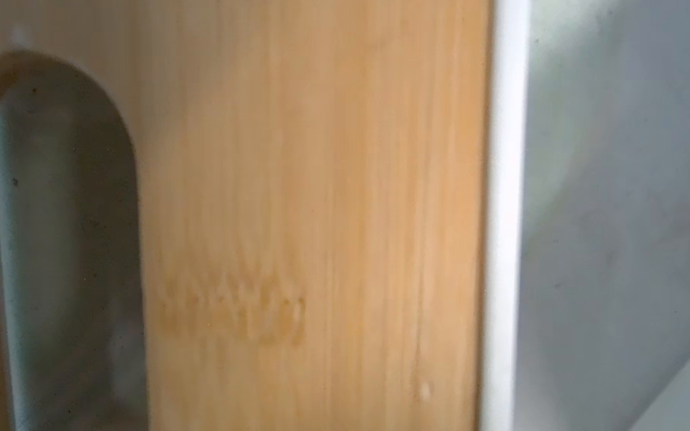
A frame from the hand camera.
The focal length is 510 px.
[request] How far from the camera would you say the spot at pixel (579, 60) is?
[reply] It's 105 millimetres away.
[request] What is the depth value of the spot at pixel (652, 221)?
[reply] Roughly 106 millimetres.
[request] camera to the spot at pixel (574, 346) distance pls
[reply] 110 millimetres.
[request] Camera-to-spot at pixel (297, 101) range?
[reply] Its depth is about 59 millimetres.
